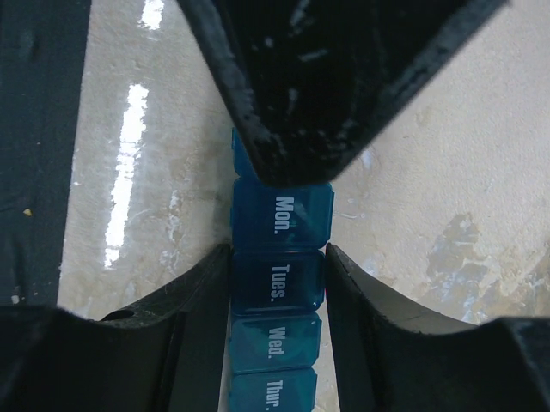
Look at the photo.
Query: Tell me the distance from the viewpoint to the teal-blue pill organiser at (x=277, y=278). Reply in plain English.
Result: Around 13.6 centimetres.
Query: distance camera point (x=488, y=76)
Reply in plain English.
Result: About 15.6 centimetres from the camera.
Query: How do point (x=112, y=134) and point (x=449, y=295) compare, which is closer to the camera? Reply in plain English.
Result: The nearer one is point (x=112, y=134).
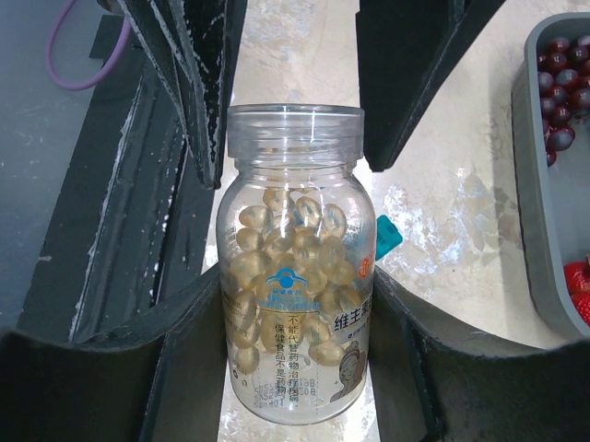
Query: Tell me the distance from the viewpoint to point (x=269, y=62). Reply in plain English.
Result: Around 42.3 centimetres.
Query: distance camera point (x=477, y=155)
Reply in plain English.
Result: About 38.7 centimetres from the camera.
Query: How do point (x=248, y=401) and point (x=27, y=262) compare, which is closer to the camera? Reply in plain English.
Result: The nearer one is point (x=248, y=401).
